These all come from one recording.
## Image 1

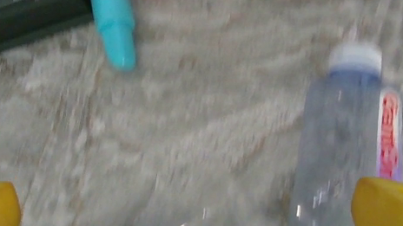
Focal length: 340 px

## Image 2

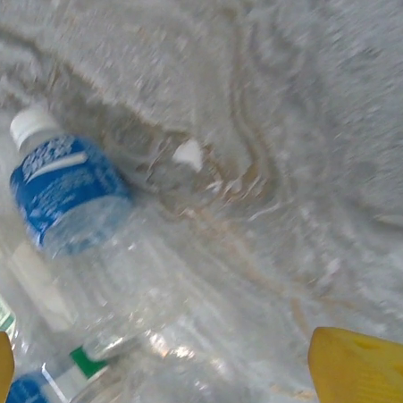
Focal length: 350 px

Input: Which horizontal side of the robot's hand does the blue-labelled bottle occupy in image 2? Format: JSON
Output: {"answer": "left"}
